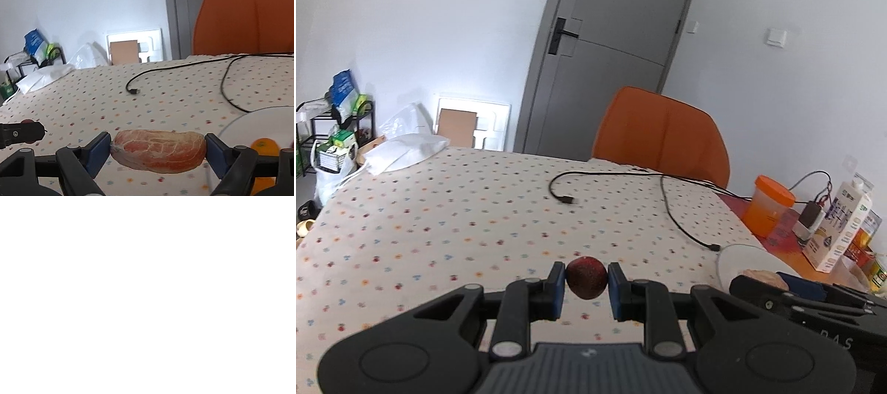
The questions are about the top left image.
Operator: Which of the white plate seen at <284, 122> and the peeled pinkish citrus segment seen at <158, 151> is at the front, depth-wise?
Robot: peeled pinkish citrus segment
Operator: Need the peeled pinkish citrus segment seen at <158, 151>'s length. (in inches) Just the number.
Robot: 2.2
